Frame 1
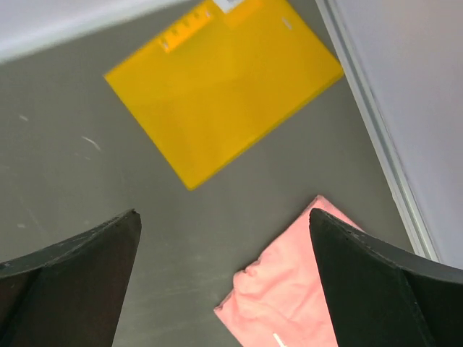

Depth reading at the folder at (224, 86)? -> Close to 47.5 cm.
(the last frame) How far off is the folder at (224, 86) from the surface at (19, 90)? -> 37.5 cm or so.
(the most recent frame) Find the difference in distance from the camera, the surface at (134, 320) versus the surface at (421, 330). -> By about 37.1 cm.
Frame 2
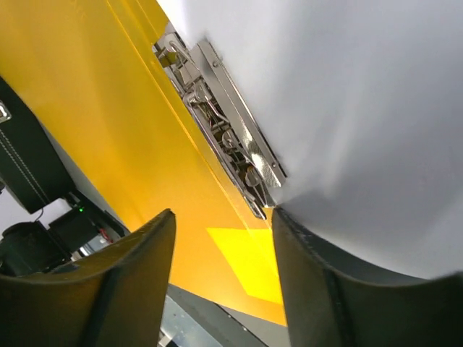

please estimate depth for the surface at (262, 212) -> It's roughly 14.7 cm from the lens.
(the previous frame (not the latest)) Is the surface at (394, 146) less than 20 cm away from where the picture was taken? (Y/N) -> N
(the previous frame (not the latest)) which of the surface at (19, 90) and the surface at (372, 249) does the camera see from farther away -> The surface at (19, 90) is deeper.
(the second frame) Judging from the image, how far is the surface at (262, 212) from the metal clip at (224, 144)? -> Just about 4.1 cm.
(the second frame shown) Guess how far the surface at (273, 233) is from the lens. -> Somewhere near 15.3 cm.
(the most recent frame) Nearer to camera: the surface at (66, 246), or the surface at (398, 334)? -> The surface at (398, 334) is nearer the lens.
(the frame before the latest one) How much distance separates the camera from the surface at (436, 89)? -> I'd say 33.1 cm.
